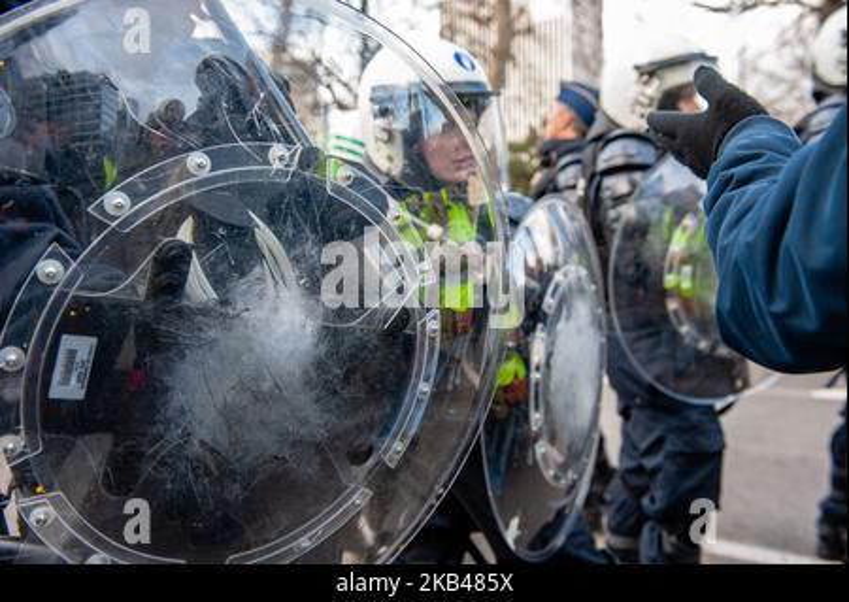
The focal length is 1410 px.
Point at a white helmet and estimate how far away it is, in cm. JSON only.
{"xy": [421, 110], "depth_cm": 294.4}
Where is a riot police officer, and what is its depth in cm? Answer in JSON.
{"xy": [646, 410], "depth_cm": 493.5}
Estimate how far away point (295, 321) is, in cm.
270.7
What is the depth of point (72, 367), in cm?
253.8
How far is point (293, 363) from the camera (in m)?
2.712
